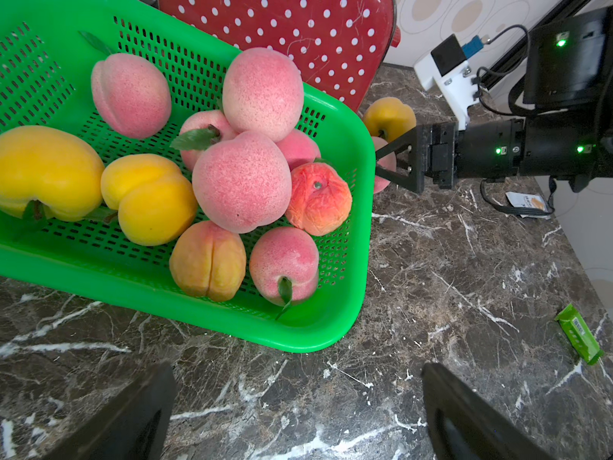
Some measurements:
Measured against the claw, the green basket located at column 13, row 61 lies left.
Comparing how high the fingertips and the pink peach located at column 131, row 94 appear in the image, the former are lower.
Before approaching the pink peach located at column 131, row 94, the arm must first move 0.164 m to the left and 0.084 m up.
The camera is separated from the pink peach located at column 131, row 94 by 0.257 m.
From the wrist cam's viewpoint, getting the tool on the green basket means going up.
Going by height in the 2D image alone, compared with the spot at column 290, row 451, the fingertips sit higher.
